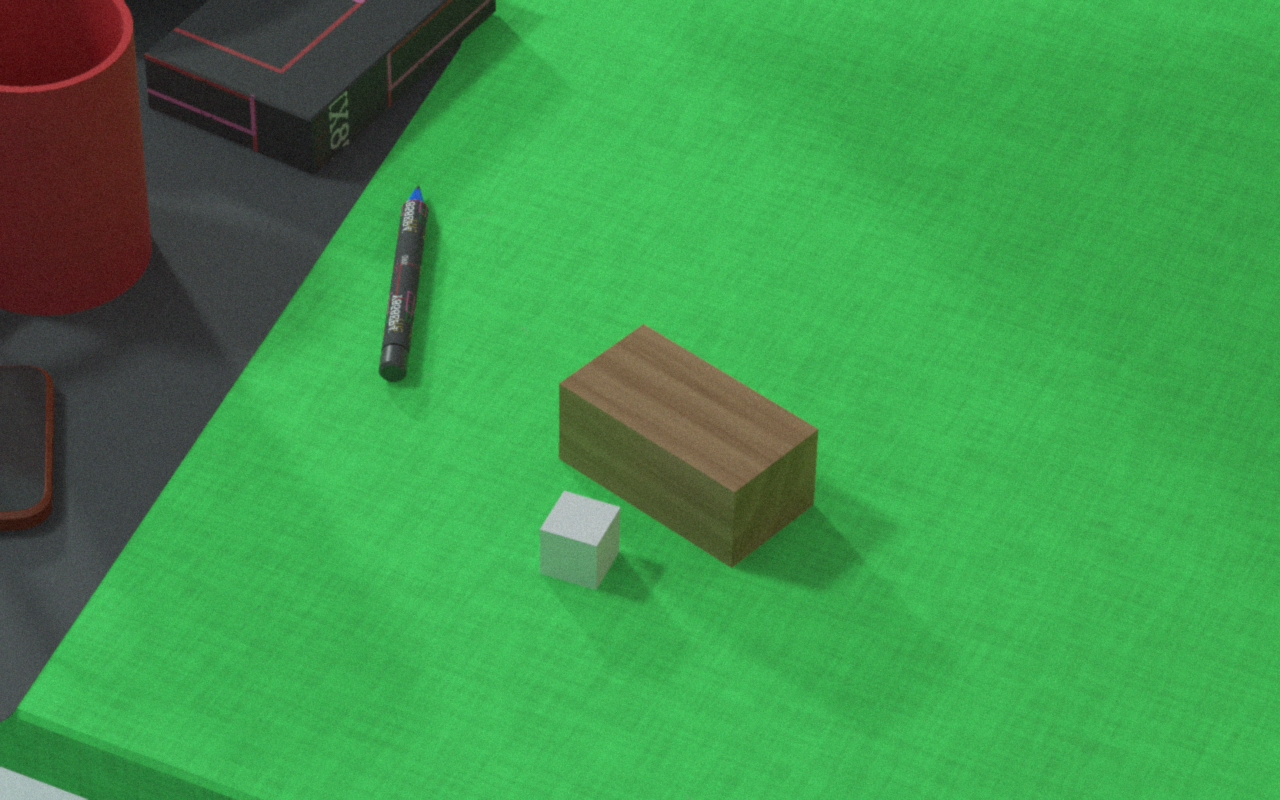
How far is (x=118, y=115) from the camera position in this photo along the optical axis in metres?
1.328

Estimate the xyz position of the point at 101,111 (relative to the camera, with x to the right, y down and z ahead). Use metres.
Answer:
(-0.177, -0.095, 1.319)

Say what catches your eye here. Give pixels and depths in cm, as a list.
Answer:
- cube (579, 540): 125.7 cm

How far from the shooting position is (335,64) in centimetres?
142.9

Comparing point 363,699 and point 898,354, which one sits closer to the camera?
point 363,699

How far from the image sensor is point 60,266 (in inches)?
53.15

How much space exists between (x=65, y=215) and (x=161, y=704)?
0.194m

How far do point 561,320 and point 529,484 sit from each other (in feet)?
0.271

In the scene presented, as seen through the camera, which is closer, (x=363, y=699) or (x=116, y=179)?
(x=363, y=699)

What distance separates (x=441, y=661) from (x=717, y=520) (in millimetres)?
99

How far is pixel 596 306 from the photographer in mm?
1372

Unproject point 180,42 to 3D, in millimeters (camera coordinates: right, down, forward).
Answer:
(-164, -128, 1437)

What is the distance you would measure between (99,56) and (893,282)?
0.282 metres

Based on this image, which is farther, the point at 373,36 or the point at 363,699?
the point at 373,36

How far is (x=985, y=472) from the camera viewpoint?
1312mm

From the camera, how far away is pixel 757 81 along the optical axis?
1468 millimetres

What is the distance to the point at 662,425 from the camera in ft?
4.191

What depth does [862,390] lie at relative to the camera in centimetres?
134.1
